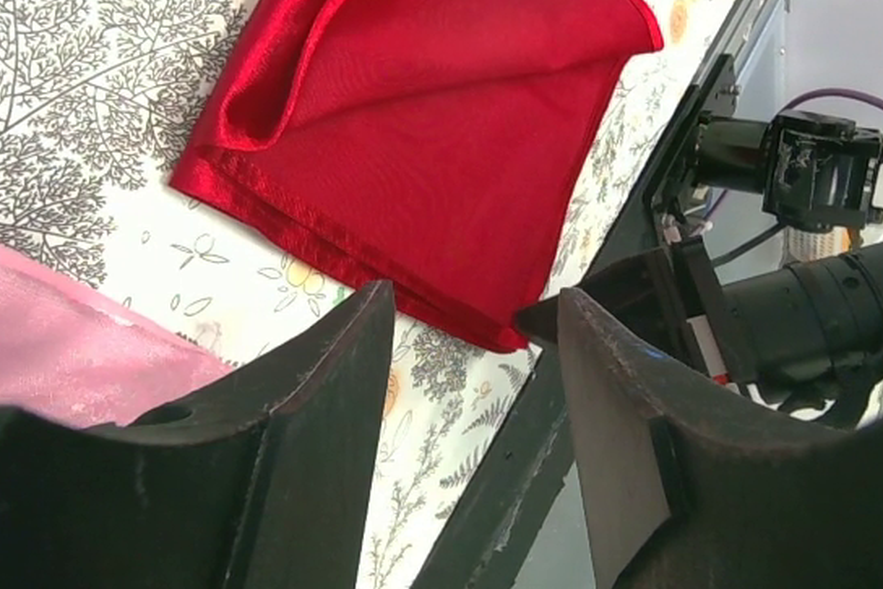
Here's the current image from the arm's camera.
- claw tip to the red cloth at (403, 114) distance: 13.4 cm
